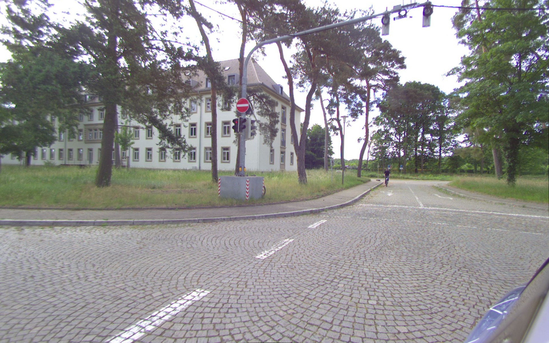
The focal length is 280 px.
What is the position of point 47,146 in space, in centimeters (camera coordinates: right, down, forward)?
(-3773, -360, 4799)

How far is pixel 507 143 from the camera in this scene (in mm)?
20963

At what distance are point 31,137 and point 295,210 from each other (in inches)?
1711

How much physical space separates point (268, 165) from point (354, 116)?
48.1ft

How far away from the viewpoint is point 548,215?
10583mm

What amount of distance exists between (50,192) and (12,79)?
15.0 ft

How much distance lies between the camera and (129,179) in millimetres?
16122

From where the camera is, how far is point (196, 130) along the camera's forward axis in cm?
4169

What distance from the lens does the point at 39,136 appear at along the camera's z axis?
4385 centimetres

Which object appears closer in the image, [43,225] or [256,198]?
[43,225]

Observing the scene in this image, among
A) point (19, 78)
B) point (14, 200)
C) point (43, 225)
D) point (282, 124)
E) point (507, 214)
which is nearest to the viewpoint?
point (43, 225)

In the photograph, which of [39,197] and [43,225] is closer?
[43,225]

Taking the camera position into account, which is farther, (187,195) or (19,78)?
(187,195)

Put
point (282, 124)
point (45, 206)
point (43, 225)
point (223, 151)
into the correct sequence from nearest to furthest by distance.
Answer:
1. point (43, 225)
2. point (45, 206)
3. point (223, 151)
4. point (282, 124)

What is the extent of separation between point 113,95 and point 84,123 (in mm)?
51679

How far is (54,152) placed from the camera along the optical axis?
56303 mm

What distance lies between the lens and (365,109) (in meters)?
45.6

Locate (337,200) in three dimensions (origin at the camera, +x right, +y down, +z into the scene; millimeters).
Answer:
(3211, 1481, 13594)

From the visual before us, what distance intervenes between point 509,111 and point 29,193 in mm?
27838

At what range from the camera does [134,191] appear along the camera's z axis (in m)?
13.2

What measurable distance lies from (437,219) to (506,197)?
12.3 metres

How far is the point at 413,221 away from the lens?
840 cm

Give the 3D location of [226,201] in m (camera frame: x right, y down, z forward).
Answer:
(-1.68, 1.20, 10.64)
